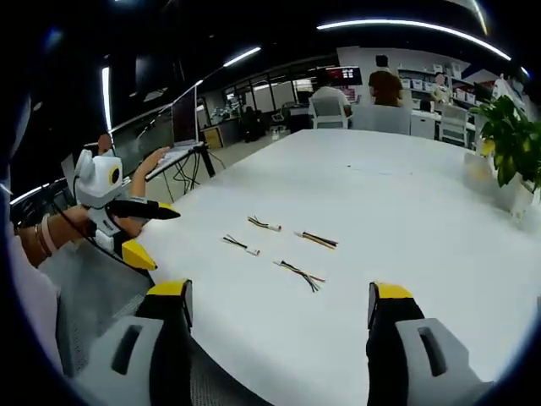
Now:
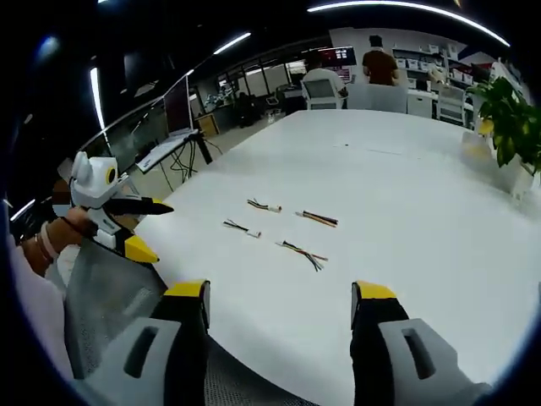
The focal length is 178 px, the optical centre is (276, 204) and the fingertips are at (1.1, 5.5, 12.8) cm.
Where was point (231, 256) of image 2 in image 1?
[228, 272]
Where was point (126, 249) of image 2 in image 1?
[123, 252]
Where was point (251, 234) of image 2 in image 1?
[250, 252]
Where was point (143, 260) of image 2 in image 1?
[139, 266]
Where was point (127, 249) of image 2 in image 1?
[124, 253]
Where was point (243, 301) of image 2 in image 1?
[237, 317]
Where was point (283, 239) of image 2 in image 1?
[282, 259]
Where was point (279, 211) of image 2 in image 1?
[279, 231]
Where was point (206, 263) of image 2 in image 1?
[202, 276]
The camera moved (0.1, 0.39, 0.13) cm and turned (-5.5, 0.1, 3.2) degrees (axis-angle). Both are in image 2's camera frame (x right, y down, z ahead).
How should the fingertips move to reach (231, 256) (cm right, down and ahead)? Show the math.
In image 1: (228, 272)
Lens distortion: small
With the camera's turn undone = (228, 272) rotated by (5.5, -0.1, -3.2) degrees = (232, 256)
Disparity in x = 232 - 231 = 1 px, too small to triangulate
Depth by eye ~ 29.3 cm
Right of the camera ~ -7.9 cm
Down from the camera ~ 9.1 cm
Offset = (right, down, depth) - fingertips = (-7.9, 9.1, 29.3) - (1.1, 5.5, 12.8) = (-9.0, 3.6, 16.5) cm
Between the fingers? no
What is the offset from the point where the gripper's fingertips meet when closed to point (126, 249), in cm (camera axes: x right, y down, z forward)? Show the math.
In image 1: (123, 252)
Lens distortion: too large to triangulate
Depth by eye ~ 15.7 cm
Right of the camera ~ -18.7 cm
Down from the camera ~ 5.5 cm
Offset = (right, down, depth) - fingertips = (-18.7, 5.5, 15.7) - (1.1, 5.5, 12.8) = (-19.8, 0.0, 2.9) cm
Between the fingers? no
